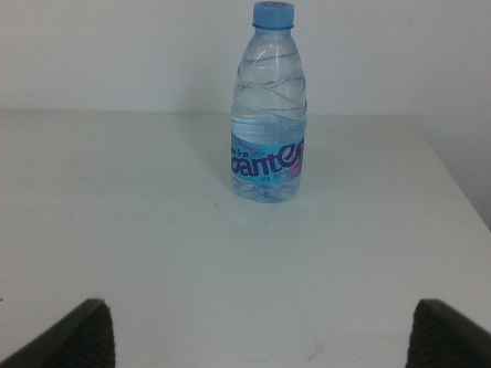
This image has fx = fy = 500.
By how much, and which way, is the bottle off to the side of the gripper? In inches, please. 0.7 to the right
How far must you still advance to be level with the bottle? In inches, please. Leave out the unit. 12.2
